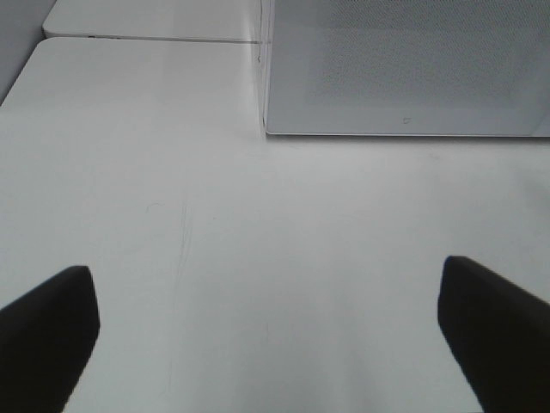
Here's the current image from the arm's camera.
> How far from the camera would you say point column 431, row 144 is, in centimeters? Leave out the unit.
54.4
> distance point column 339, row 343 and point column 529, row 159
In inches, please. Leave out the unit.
13.9
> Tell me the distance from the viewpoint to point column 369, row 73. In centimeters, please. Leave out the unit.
46.6
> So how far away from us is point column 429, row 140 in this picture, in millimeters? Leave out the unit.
547
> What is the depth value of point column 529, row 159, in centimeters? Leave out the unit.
53.2
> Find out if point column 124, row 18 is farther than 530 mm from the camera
Yes.
